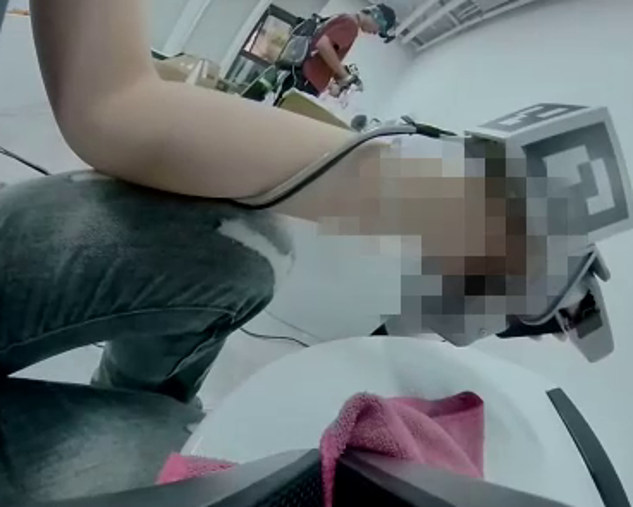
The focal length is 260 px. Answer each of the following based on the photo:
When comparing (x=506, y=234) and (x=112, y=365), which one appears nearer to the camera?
(x=506, y=234)

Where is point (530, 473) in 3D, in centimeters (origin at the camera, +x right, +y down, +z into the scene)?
(20.4, 19.5, 13.9)

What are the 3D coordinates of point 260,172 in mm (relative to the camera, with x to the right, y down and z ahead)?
(-34, -50, 161)

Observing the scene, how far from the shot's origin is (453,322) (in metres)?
0.155

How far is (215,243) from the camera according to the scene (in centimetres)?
18.8

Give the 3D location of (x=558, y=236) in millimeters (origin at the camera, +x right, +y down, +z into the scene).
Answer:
(118, -15, 101)

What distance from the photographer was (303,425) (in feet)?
0.399

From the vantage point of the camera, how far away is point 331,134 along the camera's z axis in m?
0.163

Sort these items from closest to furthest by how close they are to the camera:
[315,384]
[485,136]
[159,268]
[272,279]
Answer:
1. [485,136]
2. [315,384]
3. [159,268]
4. [272,279]

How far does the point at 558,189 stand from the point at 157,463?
351 millimetres

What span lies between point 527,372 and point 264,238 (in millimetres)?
423

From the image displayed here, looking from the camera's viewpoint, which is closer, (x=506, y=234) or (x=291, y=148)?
(x=506, y=234)

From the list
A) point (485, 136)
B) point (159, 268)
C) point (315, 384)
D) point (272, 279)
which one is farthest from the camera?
point (272, 279)

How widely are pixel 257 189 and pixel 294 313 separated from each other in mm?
715

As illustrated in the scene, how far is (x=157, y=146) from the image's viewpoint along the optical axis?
14.9 cm

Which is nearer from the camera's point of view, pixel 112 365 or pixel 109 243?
pixel 109 243

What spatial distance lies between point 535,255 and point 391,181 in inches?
3.39

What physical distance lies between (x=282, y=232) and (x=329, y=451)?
17.7 centimetres

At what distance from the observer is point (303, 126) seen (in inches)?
6.38

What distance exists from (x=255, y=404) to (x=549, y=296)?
0.172 m

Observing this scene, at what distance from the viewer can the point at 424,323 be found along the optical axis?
0.537ft

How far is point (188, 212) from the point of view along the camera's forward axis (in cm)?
17.8

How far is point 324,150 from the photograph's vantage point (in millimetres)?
159
